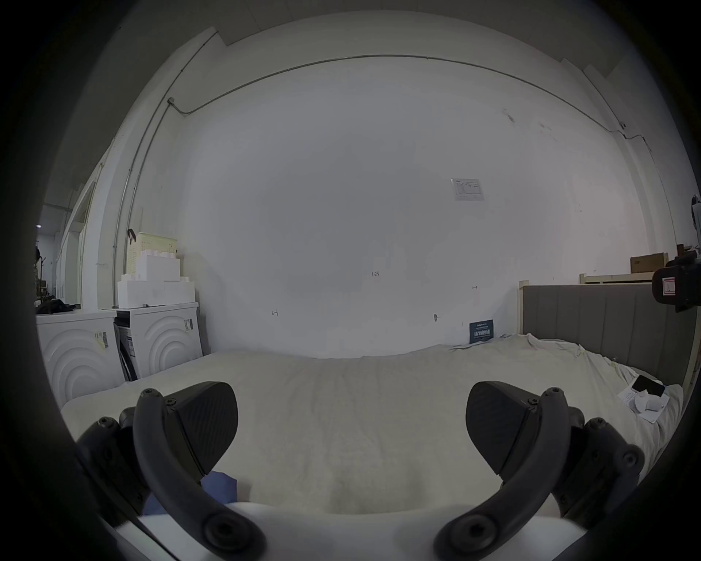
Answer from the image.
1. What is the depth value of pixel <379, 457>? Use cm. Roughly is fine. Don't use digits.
thirty-five centimetres
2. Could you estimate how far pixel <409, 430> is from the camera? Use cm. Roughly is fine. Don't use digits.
forty-four centimetres
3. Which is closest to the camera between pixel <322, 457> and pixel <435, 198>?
pixel <322, 457>
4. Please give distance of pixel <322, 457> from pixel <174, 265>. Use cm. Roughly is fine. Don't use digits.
one hundred forty-one centimetres
